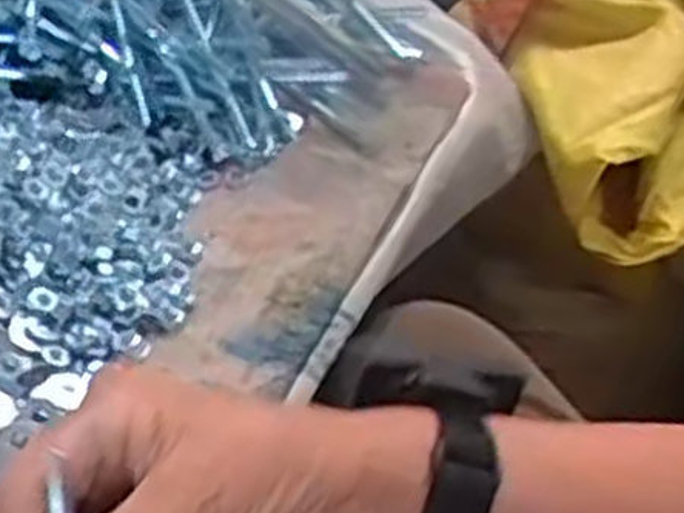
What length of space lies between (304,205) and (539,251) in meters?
0.283

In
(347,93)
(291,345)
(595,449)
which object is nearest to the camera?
(595,449)

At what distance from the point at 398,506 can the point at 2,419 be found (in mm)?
215

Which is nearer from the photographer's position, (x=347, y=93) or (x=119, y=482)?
(x=119, y=482)

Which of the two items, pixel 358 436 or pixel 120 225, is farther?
pixel 120 225

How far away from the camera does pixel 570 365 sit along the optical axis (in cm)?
93.2

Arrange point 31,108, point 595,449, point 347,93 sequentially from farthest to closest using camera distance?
point 347,93, point 31,108, point 595,449

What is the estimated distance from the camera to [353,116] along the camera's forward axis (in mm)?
711

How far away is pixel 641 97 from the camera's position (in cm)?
77.3

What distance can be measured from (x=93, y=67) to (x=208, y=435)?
35.9cm

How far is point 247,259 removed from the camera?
63.8 cm

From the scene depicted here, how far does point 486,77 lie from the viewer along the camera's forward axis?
0.775 metres

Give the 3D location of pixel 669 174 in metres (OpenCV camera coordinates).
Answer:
(0.219, -0.054, 0.809)

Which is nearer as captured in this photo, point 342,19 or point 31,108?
point 31,108

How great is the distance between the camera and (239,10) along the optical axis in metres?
0.716

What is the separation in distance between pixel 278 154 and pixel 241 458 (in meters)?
0.332

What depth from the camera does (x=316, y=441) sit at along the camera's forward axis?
405mm

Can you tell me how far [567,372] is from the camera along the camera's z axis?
0.931 metres

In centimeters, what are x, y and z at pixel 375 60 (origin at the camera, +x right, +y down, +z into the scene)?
(2.0, -11.7, 73.6)

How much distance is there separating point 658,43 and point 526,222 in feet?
0.499

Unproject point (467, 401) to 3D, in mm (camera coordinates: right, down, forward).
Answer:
(48, 55, 457)

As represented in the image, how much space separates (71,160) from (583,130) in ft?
1.023

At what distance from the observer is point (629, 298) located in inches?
35.95
